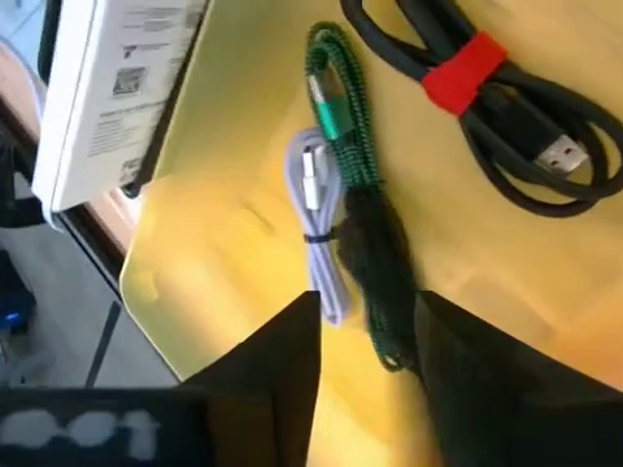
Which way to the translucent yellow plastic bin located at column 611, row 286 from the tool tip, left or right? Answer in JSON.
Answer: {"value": "right"}
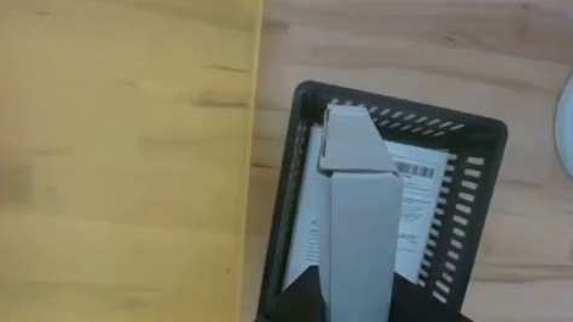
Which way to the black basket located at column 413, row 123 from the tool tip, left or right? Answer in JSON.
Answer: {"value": "right"}
